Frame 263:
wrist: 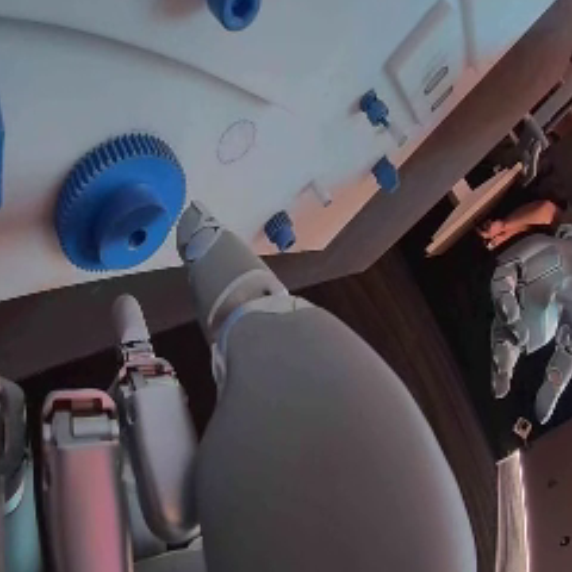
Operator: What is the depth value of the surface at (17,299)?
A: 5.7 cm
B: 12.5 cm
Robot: B: 12.5 cm
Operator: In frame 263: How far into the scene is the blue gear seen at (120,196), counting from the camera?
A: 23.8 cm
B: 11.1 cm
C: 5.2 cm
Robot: B: 11.1 cm
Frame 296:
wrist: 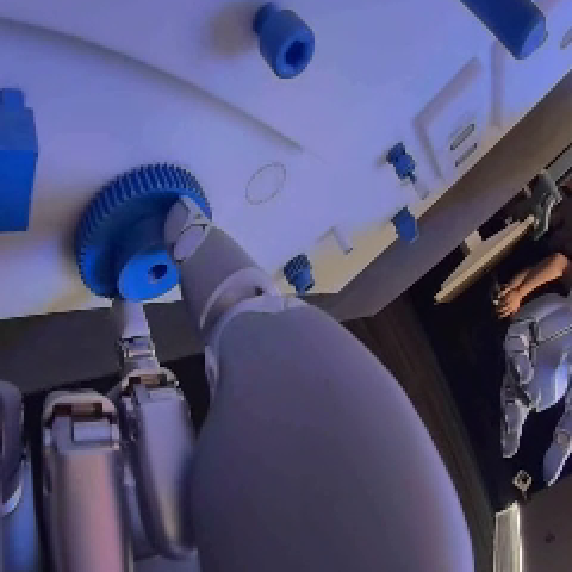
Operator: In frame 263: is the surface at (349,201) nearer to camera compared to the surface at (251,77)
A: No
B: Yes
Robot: A: No
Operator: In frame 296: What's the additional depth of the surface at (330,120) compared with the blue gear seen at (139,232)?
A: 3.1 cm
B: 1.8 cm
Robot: A: 3.1 cm
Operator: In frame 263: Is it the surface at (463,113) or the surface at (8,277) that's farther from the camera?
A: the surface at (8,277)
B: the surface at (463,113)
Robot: B: the surface at (463,113)
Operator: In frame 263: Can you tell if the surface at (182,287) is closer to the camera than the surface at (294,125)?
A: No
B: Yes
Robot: A: No
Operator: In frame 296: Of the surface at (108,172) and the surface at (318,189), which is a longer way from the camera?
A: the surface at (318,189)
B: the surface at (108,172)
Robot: A: the surface at (318,189)
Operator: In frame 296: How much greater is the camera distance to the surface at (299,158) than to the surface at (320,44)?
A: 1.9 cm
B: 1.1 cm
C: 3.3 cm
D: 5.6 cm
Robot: D: 5.6 cm
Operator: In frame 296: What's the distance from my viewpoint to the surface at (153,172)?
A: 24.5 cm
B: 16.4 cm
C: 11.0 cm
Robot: C: 11.0 cm
